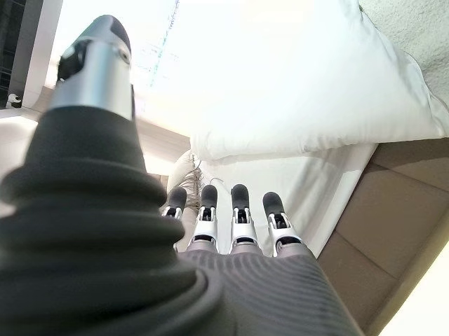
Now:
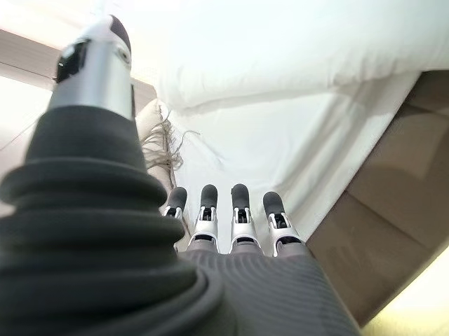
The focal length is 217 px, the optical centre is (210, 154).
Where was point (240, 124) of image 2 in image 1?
[251, 174]
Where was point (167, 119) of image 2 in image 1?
[198, 167]
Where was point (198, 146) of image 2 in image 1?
[221, 191]
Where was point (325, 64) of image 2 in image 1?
[299, 137]
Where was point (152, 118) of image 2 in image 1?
[186, 166]
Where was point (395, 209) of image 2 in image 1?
[371, 246]
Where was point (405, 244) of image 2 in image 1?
[380, 276]
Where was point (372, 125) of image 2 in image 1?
[346, 178]
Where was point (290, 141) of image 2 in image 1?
[284, 189]
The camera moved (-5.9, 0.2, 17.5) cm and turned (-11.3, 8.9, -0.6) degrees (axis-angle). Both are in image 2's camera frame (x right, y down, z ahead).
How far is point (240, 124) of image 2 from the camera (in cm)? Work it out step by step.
In image 1: (251, 174)
Lens distortion: small
With the camera's turn undone = (251, 174) rotated by (11.3, -8.9, 0.6) degrees = (217, 131)
Parallax in x = 217 - 240 = -23 px
Pixels from centre = 217 - 210 = 7 px
Depth = (focal length * move right - pixels from centre * move ahead) / parallax = (217 * (-5.9) - 7 * 17.5) / (-23) = (-1280.3 - 122.5) / (-23) = -1402.8 / (-23) = 61.0 cm
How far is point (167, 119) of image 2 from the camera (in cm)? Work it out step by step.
In image 1: (198, 167)
Lens distortion: small
With the camera's turn undone = (198, 167) rotated by (11.3, -8.9, 0.6) degrees = (163, 123)
Parallax in x = 163 - 167 = -4 px, too small to triangulate
Estimated depth: about 137.3 cm
